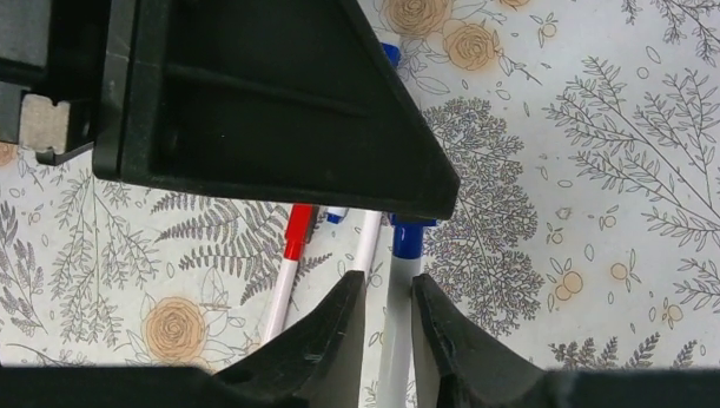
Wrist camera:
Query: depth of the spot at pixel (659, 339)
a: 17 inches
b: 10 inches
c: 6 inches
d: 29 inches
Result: b
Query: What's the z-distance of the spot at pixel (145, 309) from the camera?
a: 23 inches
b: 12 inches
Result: b
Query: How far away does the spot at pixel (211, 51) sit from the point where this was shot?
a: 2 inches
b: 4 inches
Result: b
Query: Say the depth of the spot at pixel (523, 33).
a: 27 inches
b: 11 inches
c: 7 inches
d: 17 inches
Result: b
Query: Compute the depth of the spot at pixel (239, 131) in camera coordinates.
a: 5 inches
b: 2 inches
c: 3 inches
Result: a
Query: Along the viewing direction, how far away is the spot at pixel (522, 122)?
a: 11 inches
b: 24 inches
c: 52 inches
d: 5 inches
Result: a
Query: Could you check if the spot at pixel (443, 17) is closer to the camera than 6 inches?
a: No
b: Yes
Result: a
